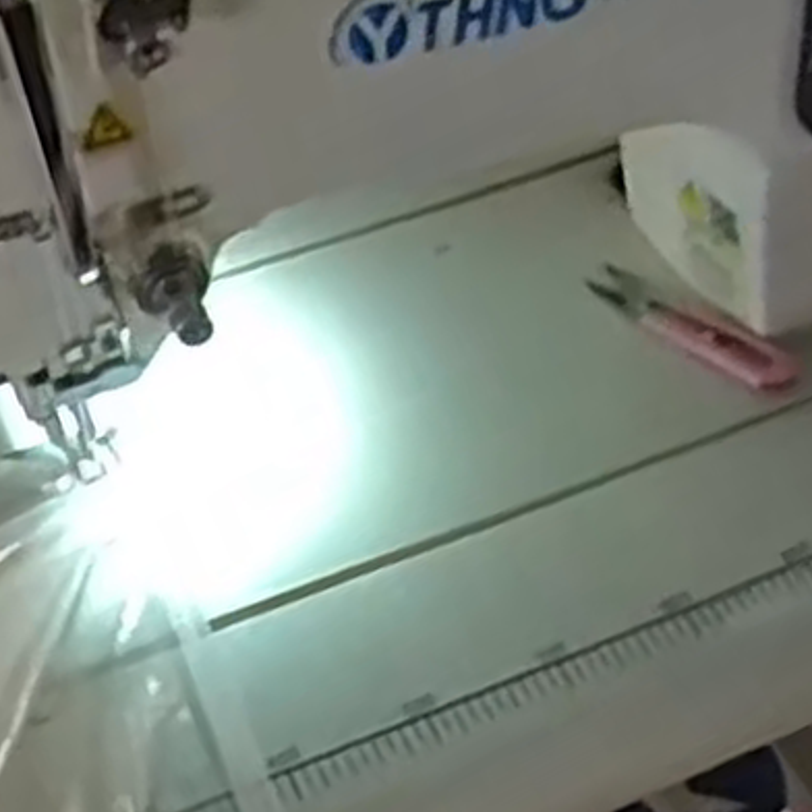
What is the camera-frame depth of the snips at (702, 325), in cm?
62.2
